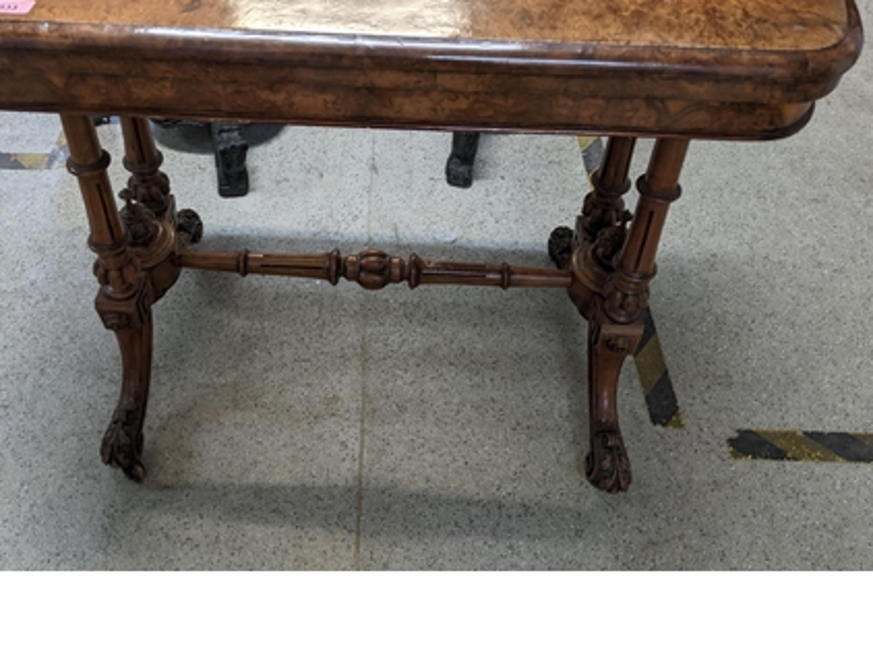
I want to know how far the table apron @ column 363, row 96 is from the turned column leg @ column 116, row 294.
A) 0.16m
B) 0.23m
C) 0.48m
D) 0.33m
C
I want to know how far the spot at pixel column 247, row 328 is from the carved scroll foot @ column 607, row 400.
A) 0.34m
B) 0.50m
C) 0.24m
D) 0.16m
B
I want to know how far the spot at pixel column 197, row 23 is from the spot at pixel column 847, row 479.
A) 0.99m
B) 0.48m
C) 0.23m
A
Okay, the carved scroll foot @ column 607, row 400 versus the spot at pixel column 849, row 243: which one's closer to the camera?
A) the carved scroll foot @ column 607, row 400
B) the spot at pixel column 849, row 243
A
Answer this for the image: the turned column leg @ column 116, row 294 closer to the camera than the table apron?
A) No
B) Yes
A
